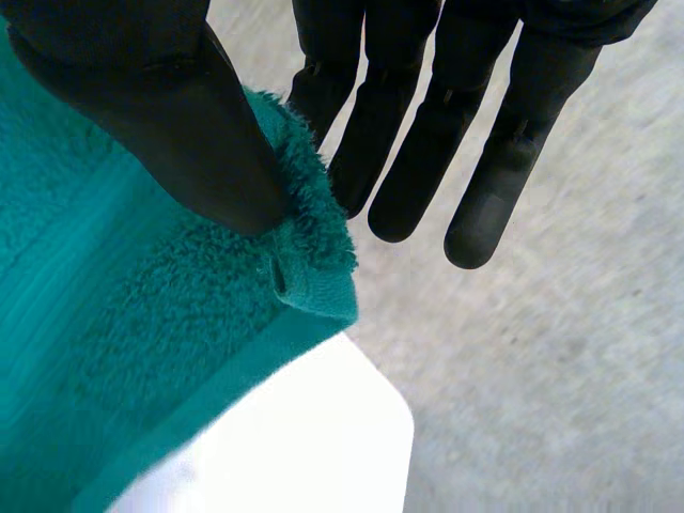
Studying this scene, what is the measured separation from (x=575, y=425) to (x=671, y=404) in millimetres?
144

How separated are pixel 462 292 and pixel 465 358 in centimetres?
12.3

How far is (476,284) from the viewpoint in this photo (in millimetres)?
671

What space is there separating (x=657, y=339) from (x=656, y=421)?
0.151 meters

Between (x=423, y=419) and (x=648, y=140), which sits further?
(x=423, y=419)

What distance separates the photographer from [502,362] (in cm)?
70.3

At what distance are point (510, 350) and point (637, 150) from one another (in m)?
0.348

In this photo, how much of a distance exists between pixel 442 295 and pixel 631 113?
0.357 meters

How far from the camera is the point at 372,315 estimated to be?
2.333 ft

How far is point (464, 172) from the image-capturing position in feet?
1.994

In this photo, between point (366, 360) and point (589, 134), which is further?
point (366, 360)

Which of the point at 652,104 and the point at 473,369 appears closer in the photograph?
the point at 652,104

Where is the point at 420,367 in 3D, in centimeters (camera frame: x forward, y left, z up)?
(73.2, -14.3, -19.8)

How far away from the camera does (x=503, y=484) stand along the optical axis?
77.8 centimetres

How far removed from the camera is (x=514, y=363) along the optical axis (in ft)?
2.295

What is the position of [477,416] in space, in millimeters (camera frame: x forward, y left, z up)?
(745, -247, -290)

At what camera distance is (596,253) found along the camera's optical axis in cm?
62.4

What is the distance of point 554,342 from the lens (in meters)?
0.676

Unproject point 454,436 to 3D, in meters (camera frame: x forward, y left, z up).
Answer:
(0.769, -0.214, -0.337)

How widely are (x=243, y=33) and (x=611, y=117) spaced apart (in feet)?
1.772

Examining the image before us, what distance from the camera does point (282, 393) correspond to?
1.813 ft
